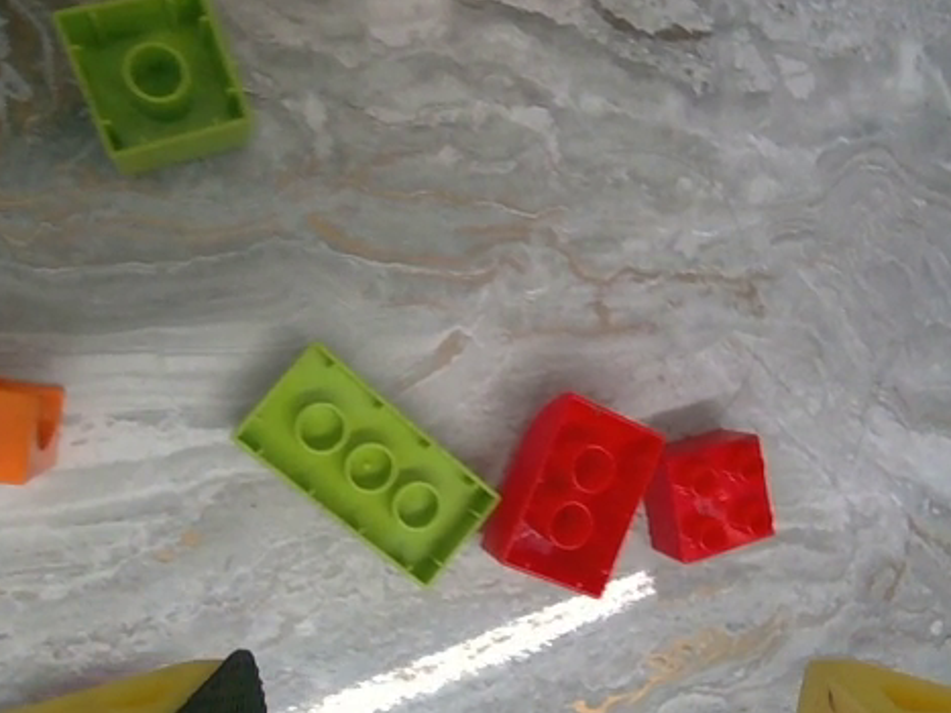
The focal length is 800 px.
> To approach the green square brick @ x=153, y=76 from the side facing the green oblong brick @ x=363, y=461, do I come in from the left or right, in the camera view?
right
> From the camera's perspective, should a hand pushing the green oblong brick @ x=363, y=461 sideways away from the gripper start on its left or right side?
right
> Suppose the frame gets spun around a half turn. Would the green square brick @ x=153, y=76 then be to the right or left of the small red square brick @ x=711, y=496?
right
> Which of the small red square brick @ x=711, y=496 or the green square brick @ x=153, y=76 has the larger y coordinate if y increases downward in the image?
the small red square brick
